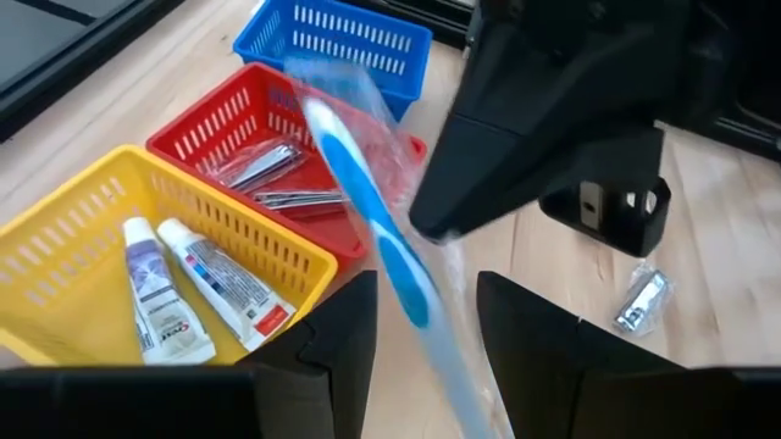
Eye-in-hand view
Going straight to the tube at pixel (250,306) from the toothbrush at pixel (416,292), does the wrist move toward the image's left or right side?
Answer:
Left
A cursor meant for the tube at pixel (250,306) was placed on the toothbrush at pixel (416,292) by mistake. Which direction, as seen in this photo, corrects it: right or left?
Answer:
Left
